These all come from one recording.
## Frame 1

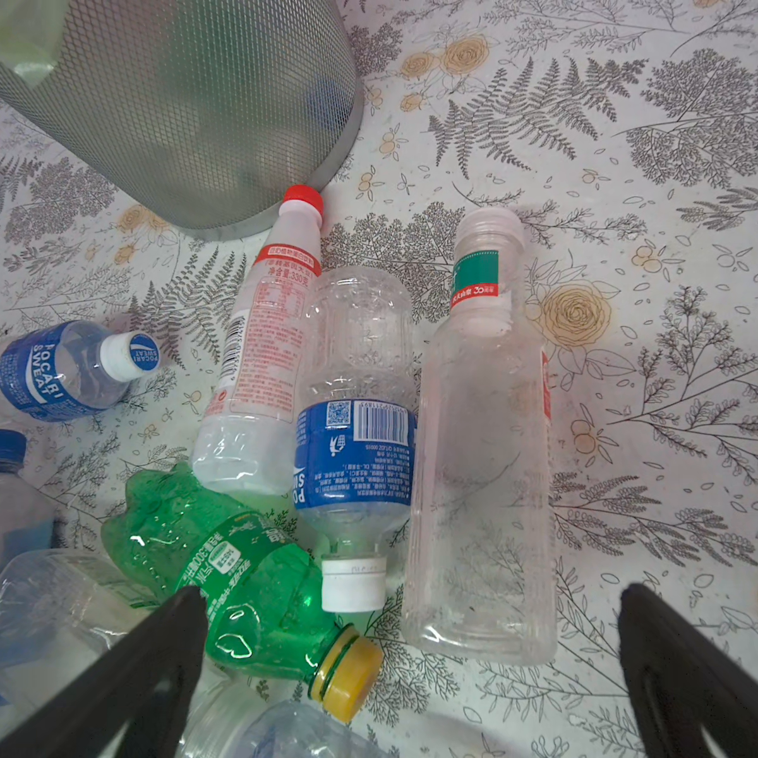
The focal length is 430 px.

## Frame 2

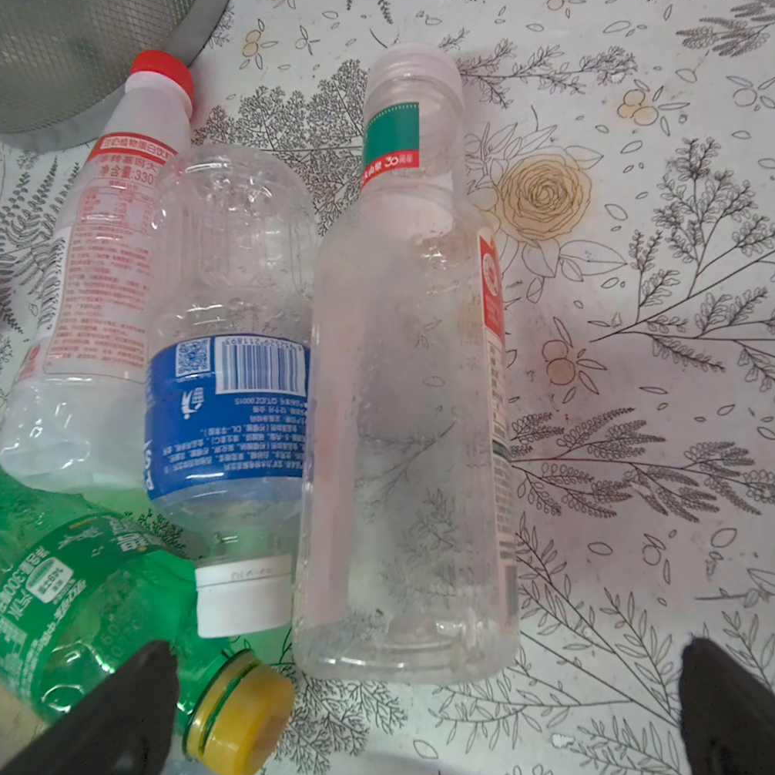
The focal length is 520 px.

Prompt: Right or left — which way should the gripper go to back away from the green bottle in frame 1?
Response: right

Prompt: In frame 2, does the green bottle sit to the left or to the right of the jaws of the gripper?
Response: left

